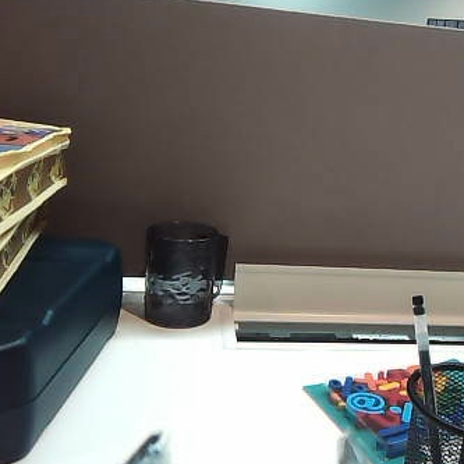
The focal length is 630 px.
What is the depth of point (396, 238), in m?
0.790
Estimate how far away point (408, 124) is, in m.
0.754
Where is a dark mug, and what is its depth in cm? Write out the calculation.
Pixel: (184, 251)
Endpoints: (185, 326), (187, 223)
Span in pixels = √((187 − 185)² + (326 − 223)²) = 103 px
Actual span ≈ 11.3 cm
Distance from the camera = focal length × actual span ÷ span in pixels = 630 × 11.3 ÷ 103 = 69.1 cm
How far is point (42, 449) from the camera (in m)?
0.454
